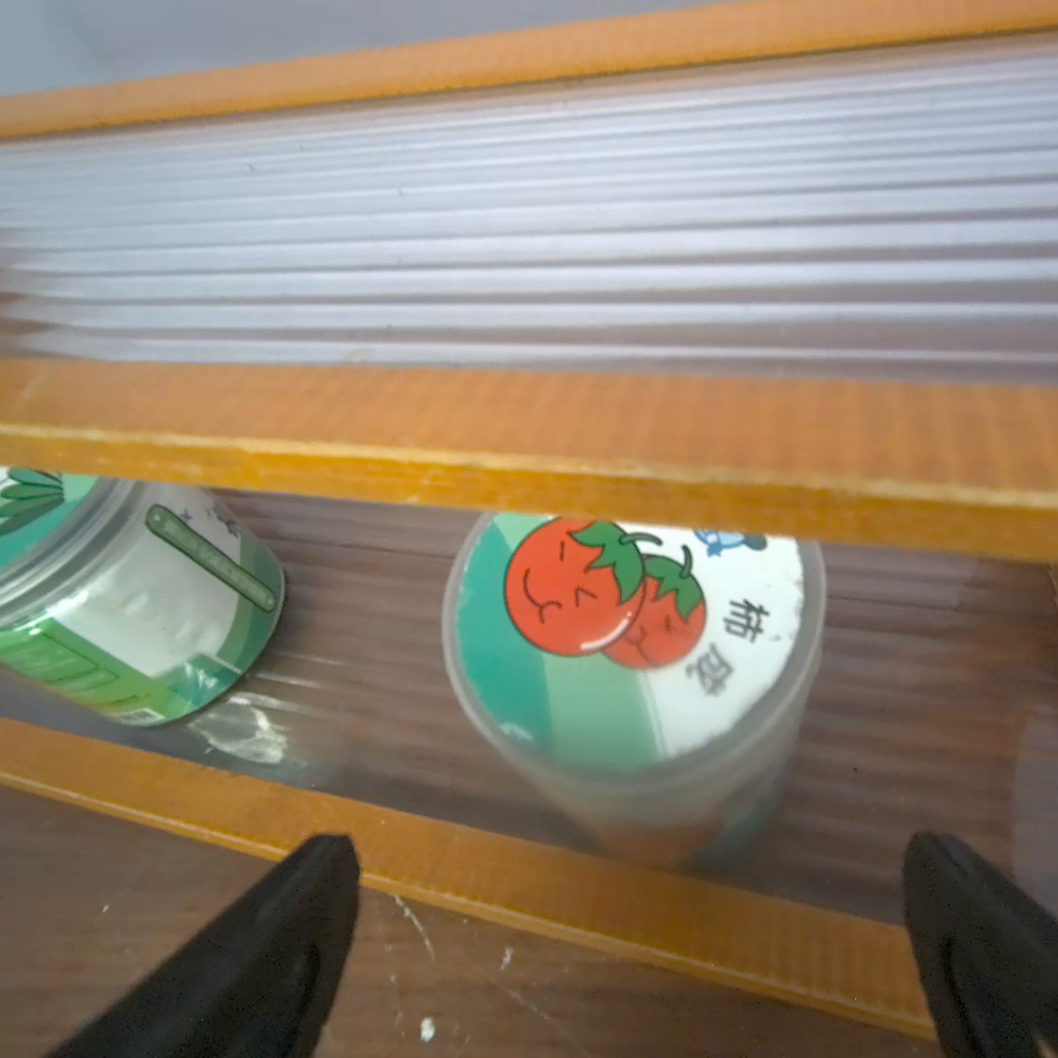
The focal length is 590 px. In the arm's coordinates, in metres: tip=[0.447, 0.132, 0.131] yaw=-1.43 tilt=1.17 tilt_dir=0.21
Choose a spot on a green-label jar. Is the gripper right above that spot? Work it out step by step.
Green-label jar: at (99, 582)
Spot straight below the gripper: (661, 950)
Error right in the picture ~ -0.161 m
Error up in the picture ~ 0.083 m
Picture right, in the arm's axes = (cos(yaw), sin(yaw)) = (cos(-1.43), sin(-1.43)) = (0.140, -0.990)
Picture up, in the arm's axes = (-sin(yaw), cos(yaw)) = (0.990, 0.140)
Move = error right * picture right + error up * picture up = -0.161 * (0.140, -0.990) + 0.083 * (0.990, 0.140) = (0.060, 0.171) m
New position = tip + move = (0.447, 0.132) + (0.060, 0.171) = (0.507, 0.303) m
Length of the move = sqrt(0.060**2 + 0.171**2) = 0.181 m
Lined up (within 0.02 m)? 0.181 >= 0.02, so no
